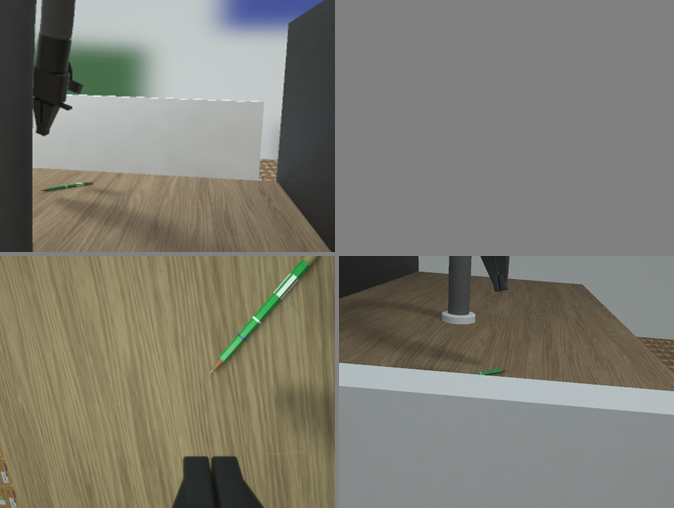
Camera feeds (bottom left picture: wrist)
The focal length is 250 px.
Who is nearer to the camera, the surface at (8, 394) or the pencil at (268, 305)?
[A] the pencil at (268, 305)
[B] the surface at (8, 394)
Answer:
A
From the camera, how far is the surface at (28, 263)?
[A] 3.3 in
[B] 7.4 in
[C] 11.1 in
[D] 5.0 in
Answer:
C
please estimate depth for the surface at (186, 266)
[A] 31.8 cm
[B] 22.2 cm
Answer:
B
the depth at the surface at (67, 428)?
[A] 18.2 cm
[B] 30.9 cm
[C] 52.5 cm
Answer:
B
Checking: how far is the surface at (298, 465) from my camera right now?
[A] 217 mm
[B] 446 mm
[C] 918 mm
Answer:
A
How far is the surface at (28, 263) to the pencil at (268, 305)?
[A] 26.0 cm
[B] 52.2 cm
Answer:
A
